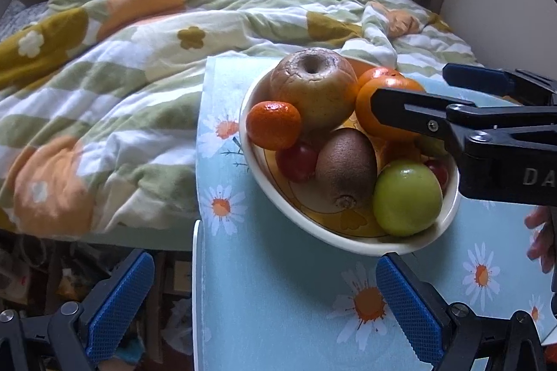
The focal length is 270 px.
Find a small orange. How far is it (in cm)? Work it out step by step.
Pixel: (273, 124)
Edges: (246, 125), (301, 125)
Apparent size = 301 - 246 = 55 px
Actual size ≈ 3.7 cm
Distance from the camera = focal length × actual size / apparent size = 270 × 3.7 / 55 = 18.2 cm
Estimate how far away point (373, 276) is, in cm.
17.7
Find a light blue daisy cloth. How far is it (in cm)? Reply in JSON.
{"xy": [307, 369], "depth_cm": 14.1}
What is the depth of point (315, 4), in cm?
76.0
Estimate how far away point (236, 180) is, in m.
0.20
